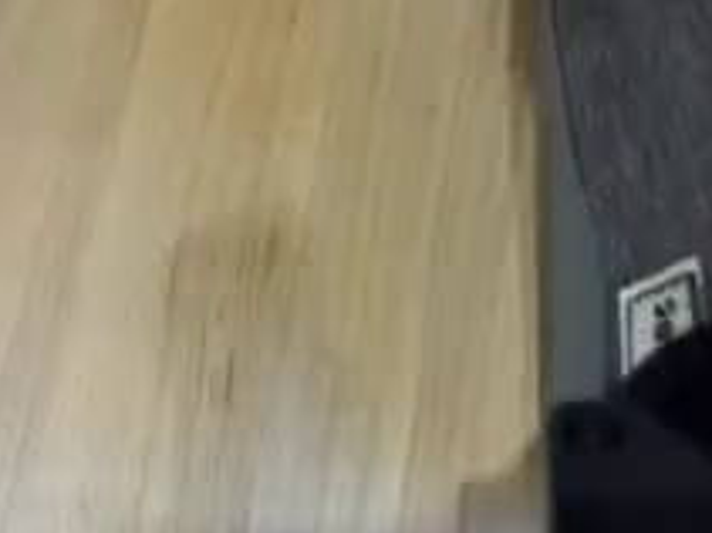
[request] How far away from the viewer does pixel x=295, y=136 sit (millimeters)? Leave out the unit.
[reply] 293
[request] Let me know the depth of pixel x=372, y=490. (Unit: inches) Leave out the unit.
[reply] 10
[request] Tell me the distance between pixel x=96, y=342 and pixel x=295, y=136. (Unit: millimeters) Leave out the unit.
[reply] 65
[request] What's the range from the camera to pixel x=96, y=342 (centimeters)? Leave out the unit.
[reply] 28
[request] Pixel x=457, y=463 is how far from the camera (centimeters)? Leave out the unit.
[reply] 27
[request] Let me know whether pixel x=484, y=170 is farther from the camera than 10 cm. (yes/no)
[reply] yes
